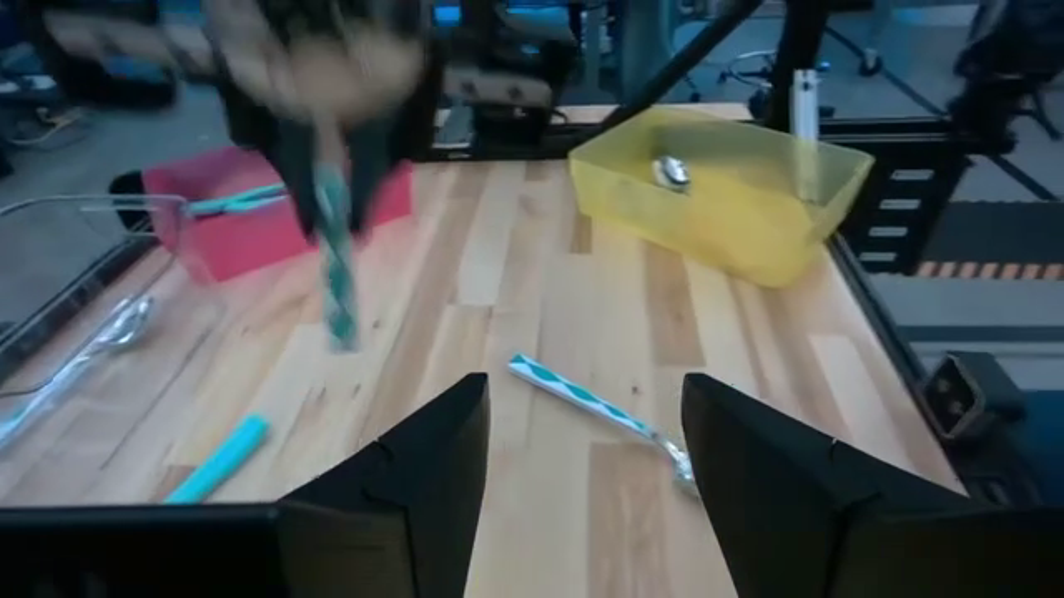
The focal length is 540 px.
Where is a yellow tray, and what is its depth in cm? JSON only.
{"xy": [792, 201], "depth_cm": 59.3}
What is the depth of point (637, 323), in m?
0.460
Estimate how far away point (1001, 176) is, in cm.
225.5
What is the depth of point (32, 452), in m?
0.384
